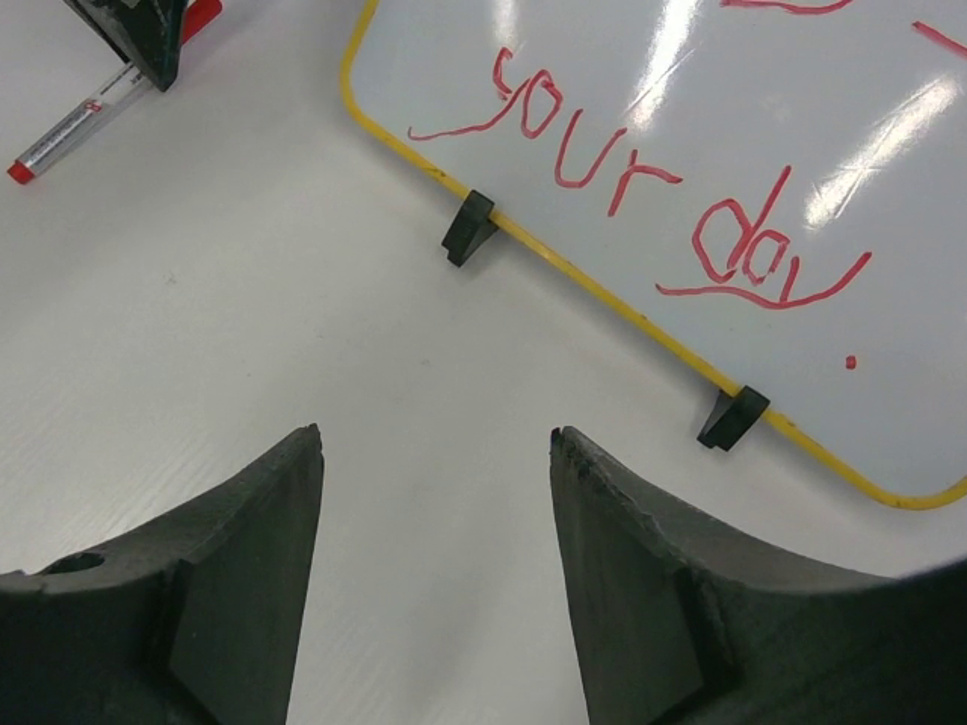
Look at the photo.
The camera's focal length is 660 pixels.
In this picture, the marker is left of the gripper or right?
Options: right | left
left
Given the gripper's current pointing direction, how far ahead of the fingertips is the whiteboard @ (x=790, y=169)?
Options: 15 cm | 37 cm | 23 cm
15 cm
What lateral correction lines the TCP up with the whiteboard?
Options: right 14 cm | left 14 cm
right 14 cm
What is the remaining forward travel for the fingers to reach the marker?
Options: 25 cm | 46 cm
25 cm
